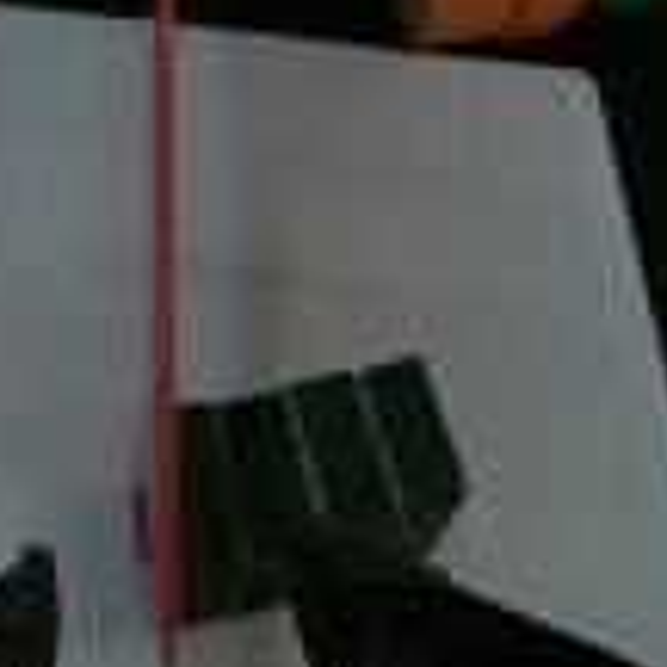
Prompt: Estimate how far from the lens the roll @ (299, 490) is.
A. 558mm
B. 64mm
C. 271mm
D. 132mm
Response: C. 271mm

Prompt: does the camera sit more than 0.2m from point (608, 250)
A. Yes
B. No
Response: A. Yes

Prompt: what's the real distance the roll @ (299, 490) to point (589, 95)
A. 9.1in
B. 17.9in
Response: A. 9.1in

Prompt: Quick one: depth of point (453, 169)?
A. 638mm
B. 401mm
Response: B. 401mm

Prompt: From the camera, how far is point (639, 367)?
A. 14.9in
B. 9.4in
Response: A. 14.9in

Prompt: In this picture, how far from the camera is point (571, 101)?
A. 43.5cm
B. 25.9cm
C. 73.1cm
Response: A. 43.5cm

